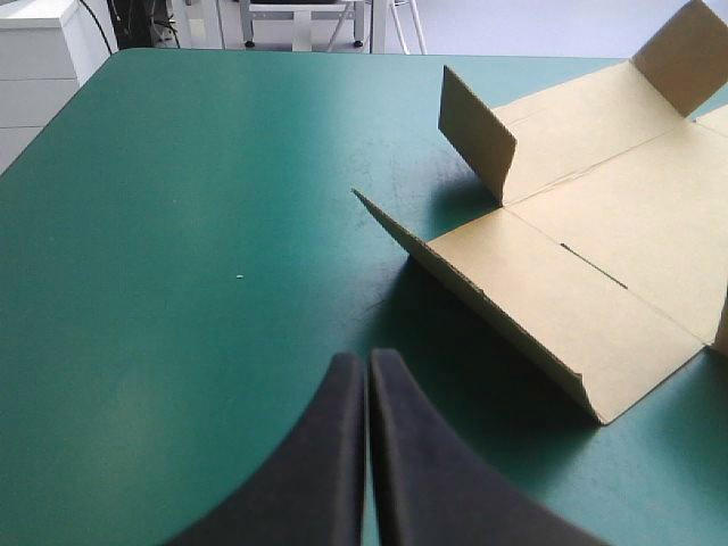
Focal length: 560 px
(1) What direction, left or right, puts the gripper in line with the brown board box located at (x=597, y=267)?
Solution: right
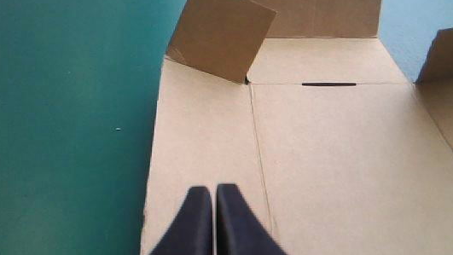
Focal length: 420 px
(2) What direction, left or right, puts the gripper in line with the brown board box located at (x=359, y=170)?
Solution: right
